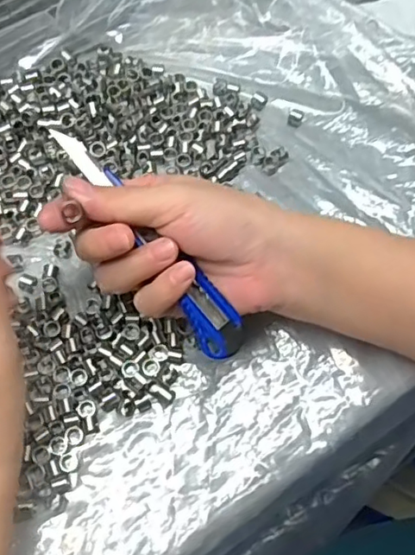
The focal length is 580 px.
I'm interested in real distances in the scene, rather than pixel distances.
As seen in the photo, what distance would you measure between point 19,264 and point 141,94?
0.473 ft

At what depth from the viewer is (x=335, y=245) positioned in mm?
302

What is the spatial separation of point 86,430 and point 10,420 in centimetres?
7.6

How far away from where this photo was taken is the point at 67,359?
33.6cm

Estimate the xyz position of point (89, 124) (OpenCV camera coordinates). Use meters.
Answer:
(-0.079, -0.101, 0.384)

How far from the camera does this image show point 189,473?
1.057 ft

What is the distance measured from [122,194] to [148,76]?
165mm

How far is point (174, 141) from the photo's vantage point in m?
0.397

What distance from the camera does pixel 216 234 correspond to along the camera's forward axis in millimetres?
282

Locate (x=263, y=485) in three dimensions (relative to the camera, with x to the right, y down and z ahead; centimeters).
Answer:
(3.1, 11.5, 32.2)

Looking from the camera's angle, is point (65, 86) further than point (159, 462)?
Yes

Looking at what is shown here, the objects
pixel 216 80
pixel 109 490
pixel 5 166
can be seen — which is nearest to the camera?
pixel 109 490

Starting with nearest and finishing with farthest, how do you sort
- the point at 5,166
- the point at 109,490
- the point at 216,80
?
1. the point at 109,490
2. the point at 5,166
3. the point at 216,80

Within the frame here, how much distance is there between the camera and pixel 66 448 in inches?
12.55

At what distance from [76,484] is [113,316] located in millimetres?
98

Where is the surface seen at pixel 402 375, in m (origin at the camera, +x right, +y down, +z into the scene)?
(0.114, 0.058, 0.350)

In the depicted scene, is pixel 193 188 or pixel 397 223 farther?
pixel 397 223

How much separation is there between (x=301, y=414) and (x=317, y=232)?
10.9 cm

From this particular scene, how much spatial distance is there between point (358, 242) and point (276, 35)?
7.72 inches

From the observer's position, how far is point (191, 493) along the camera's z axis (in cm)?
31.7

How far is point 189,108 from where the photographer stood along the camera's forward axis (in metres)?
0.406

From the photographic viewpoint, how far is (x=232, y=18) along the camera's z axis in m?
0.432
